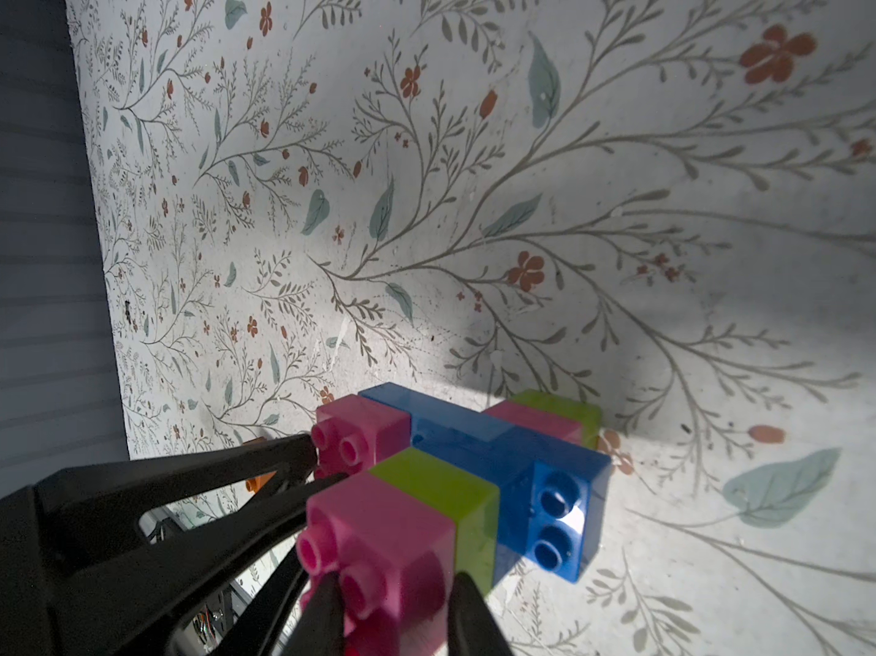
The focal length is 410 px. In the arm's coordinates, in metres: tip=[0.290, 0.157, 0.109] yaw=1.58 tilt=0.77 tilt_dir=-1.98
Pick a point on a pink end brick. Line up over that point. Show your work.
Pink end brick: at (364, 430)
Where the gripper would land: (404, 594)
Gap right in the image: about -0.046 m
Gap up in the image: about 0.018 m
Image right, in the arm's axes = (cos(yaw), sin(yaw)) = (cos(1.58), sin(1.58)) = (-0.009, 1.000)
Image up, in the arm's axes = (-sin(yaw), cos(yaw)) = (-1.000, -0.009)
Move = gap right * image right + gap up * image up = -0.046 * (-0.009, 1.000) + 0.018 * (-1.000, -0.009) = (-0.018, -0.046) m
New position = tip + move = (0.290, 0.157) + (-0.018, -0.046) = (0.272, 0.111) m
Distance to move = sqrt((-0.018)^2 + (-0.046)^2) = 0.049 m
Lined up before the move (within 0.02 m)? 0.049 >= 0.02, so no
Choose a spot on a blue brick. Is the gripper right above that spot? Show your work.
Blue brick: at (552, 476)
Where the gripper would land: (404, 594)
Gap right in the image: about 0.014 m
Gap up in the image: about 0.016 m
Image right, in the arm's axes = (cos(yaw), sin(yaw)) = (cos(1.58), sin(1.58)) = (-0.009, 1.000)
Image up, in the arm's axes = (-sin(yaw), cos(yaw)) = (-1.000, -0.009)
Move = gap right * image right + gap up * image up = 0.014 * (-0.009, 1.000) + 0.016 * (-1.000, -0.009) = (-0.016, 0.014) m
New position = tip + move = (0.290, 0.157) + (-0.016, 0.014) = (0.274, 0.171) m
Distance to move = sqrt((-0.016)^2 + 0.014^2) = 0.021 m
Lined up (within 0.02 m)? 0.021 >= 0.02, so no
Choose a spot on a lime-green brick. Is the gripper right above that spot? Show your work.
Lime-green brick: at (433, 481)
Where the gripper would land: (404, 594)
Gap right in the image: about -0.006 m (measured parallel to the ground, though from here the point appears right of the landing spot)
Gap up in the image: about 0.017 m
Image right, in the arm's axes = (cos(yaw), sin(yaw)) = (cos(1.58), sin(1.58)) = (-0.009, 1.000)
Image up, in the arm's axes = (-sin(yaw), cos(yaw)) = (-1.000, -0.009)
Move = gap right * image right + gap up * image up = -0.006 * (-0.009, 1.000) + 0.017 * (-1.000, -0.009) = (-0.017, -0.006) m
New position = tip + move = (0.290, 0.157) + (-0.017, -0.006) = (0.273, 0.151) m
Distance to move = sqrt((-0.017)^2 + (-0.006)^2) = 0.018 m
Lined up (within 0.02 m)? 0.018 < 0.02, so yes
